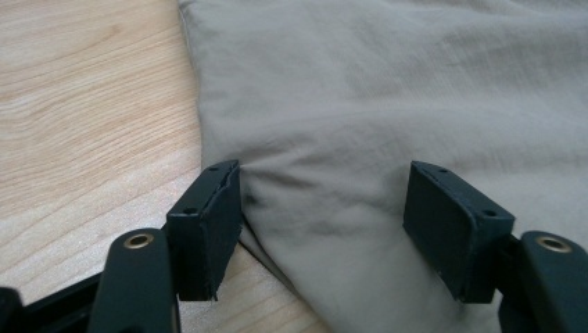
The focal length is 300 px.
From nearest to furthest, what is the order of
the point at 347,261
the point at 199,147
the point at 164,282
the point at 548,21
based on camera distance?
the point at 164,282, the point at 347,261, the point at 199,147, the point at 548,21

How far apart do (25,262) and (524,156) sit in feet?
0.572

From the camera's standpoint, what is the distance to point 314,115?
0.113 metres

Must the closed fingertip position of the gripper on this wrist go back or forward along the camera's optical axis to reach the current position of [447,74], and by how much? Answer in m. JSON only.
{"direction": "forward", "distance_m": 0.020}

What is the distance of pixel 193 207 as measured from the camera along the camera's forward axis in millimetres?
68

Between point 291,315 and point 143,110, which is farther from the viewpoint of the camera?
point 143,110

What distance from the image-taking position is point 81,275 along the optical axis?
97mm

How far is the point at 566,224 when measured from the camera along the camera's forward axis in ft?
0.308

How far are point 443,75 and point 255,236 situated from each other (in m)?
0.107

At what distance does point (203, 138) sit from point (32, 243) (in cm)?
6.8

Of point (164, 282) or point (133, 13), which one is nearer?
point (164, 282)

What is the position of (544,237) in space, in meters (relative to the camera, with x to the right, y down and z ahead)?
(0.054, 0.015, 0.065)

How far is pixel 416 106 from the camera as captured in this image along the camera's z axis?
0.121 meters

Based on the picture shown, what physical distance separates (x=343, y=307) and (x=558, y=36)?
0.167 metres

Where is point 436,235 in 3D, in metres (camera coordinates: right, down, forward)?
(0.038, 0.018, 0.080)

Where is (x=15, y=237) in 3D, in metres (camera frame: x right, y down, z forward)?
(-0.096, 0.025, 0.103)

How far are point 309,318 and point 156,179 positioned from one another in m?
0.076

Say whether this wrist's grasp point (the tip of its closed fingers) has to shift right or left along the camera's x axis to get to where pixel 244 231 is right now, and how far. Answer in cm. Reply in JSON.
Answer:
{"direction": "left", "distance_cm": 2.5}

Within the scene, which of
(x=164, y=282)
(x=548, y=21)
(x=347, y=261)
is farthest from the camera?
(x=548, y=21)

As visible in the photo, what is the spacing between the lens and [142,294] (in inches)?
2.08

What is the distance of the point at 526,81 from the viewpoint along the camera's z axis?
0.136 meters

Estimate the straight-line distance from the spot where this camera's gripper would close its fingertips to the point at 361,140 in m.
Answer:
0.023

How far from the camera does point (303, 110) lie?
0.116m

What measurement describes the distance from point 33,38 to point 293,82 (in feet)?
0.466

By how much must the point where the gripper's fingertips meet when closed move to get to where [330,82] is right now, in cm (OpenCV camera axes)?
(0.6, -4.3, 1.5)

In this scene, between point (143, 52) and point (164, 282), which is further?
point (143, 52)

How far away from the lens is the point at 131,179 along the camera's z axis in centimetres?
11.5
